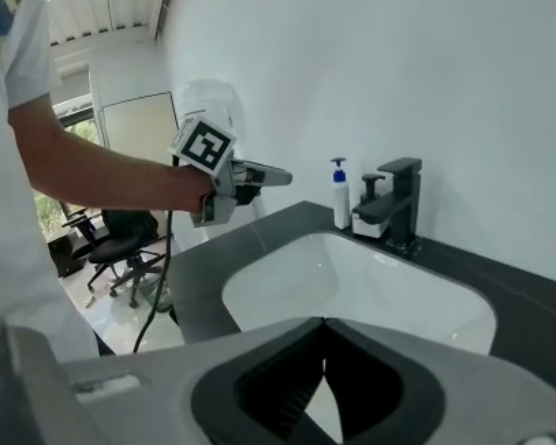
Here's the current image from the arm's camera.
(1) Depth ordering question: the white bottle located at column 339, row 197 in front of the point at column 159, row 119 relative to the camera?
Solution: yes
